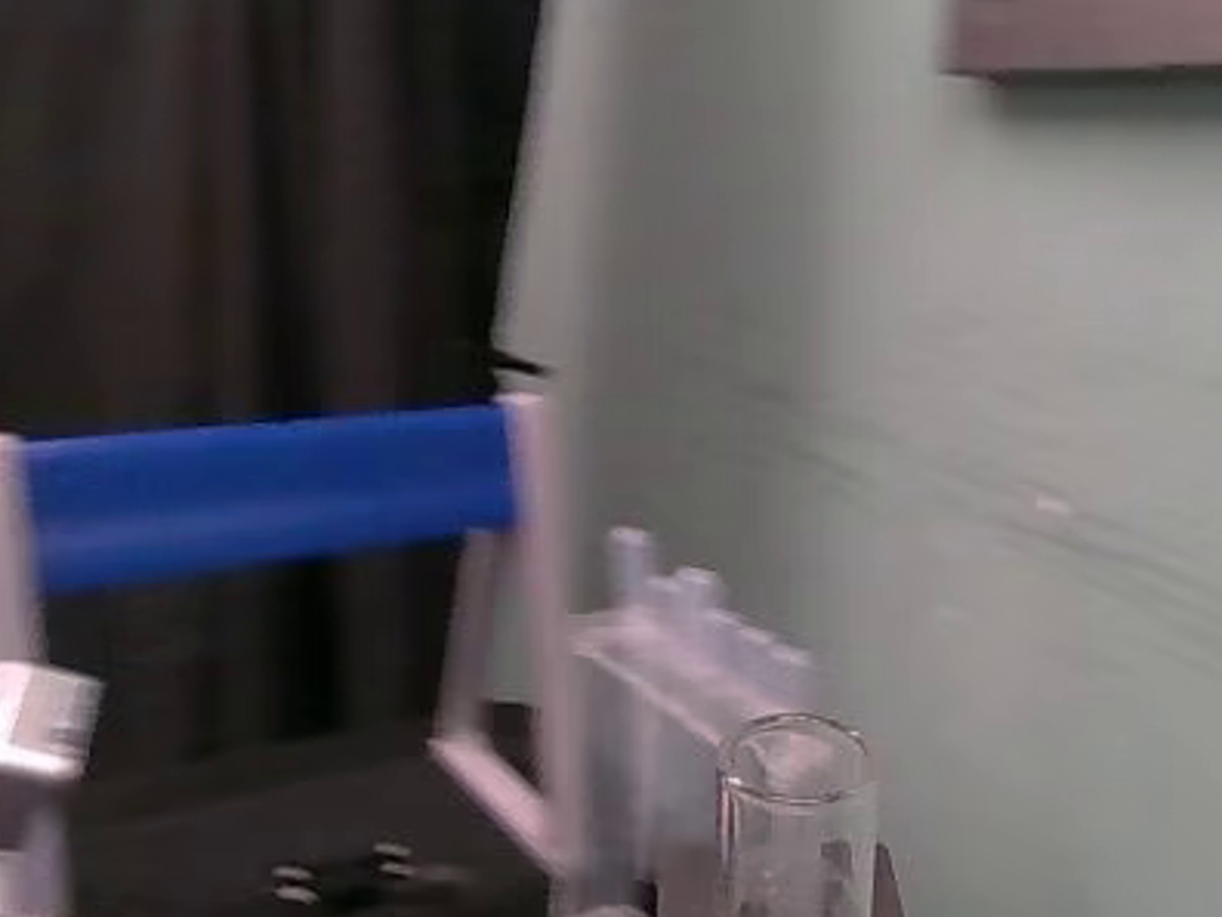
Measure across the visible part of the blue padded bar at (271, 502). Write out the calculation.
True size ≈ 7.3 cm
Edge pixels: (263, 425), (278, 561)
Apparent size = √((278 − 263)² + (561 − 425)²) = 137 px
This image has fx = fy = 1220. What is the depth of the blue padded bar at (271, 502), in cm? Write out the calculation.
Depth = focal length × true size ÷ apparent size = 1220 × 7.3 ÷ 137 = 65.0 cm
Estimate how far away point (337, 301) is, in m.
1.103
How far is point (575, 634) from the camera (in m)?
0.615
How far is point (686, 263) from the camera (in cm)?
115.9
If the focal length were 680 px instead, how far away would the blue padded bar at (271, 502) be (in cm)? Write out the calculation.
Depth = focal length × true size ÷ apparent size = 680 × 7.3 ÷ 137 = 36.2 cm
